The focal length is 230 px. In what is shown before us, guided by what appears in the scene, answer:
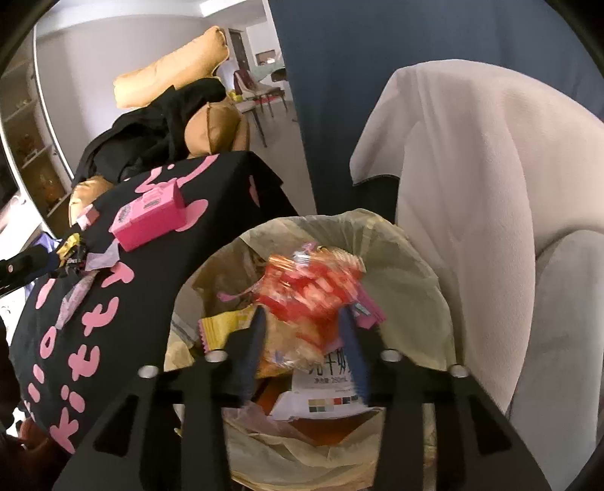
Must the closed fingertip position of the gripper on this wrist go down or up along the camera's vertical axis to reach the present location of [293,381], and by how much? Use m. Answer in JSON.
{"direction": "down", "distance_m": 0.046}

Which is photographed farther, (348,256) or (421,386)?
(348,256)

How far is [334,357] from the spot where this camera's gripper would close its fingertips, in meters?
0.043

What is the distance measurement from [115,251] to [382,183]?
0.466 m

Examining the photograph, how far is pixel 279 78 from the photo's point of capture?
2032 mm

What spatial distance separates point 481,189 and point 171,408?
16.4 cm

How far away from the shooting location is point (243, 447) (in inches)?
3.70

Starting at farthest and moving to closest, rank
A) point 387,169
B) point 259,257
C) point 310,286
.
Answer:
point 387,169, point 259,257, point 310,286

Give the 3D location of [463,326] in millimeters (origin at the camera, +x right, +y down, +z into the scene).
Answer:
(97, 43, 112)

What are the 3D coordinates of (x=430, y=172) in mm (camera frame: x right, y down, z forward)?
(104, -67, 161)

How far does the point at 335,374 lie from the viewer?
0.138 meters

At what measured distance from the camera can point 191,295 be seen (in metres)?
0.182

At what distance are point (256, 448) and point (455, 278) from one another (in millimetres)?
165

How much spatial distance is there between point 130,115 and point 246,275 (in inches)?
36.42

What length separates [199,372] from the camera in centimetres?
6.7

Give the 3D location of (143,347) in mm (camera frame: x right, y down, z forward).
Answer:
(-152, 88, 172)

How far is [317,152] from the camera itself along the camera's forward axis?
380mm

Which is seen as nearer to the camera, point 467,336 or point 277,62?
point 467,336

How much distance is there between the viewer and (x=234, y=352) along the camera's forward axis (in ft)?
0.270

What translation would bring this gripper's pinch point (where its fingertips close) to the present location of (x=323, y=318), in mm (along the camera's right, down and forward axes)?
(11, 0, 0)

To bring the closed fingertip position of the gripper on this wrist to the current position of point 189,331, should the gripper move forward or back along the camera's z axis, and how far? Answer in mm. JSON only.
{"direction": "forward", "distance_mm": 35}

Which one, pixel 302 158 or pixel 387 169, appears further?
pixel 302 158

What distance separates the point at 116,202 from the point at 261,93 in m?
3.251

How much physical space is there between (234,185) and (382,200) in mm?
272

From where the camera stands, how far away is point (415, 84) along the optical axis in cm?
16.8

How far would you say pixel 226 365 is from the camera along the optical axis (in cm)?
7.4

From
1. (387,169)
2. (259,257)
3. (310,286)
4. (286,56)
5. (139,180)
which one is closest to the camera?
(310,286)
